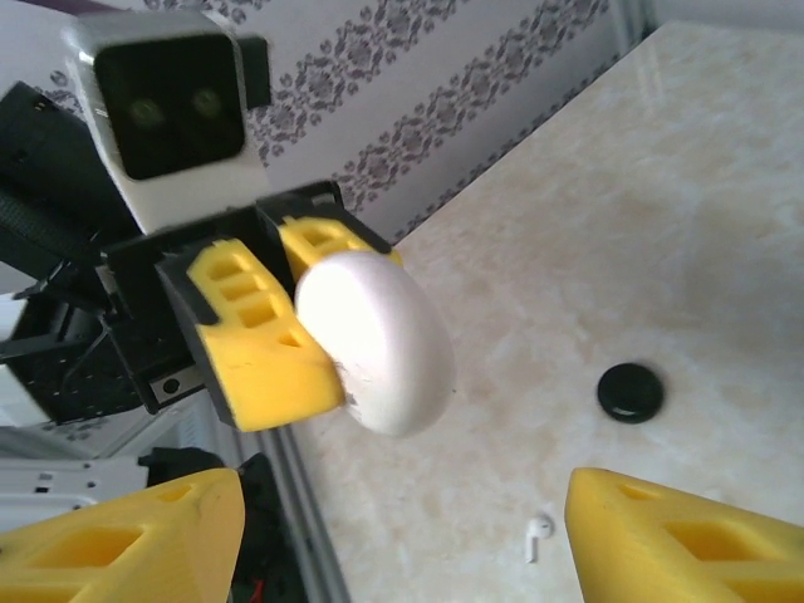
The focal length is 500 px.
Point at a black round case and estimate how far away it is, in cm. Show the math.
Position in the image: (628, 391)
Edge pixels: (631, 362), (631, 423)
Apparent size = 423 − 362 = 61 px
True size ≈ 4.8 cm
Depth = focal length × true size ÷ apparent size = 500 × 4.8 ÷ 61 = 39.3 cm
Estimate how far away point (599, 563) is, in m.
0.08
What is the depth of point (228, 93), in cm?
15.4
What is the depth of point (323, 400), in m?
0.13
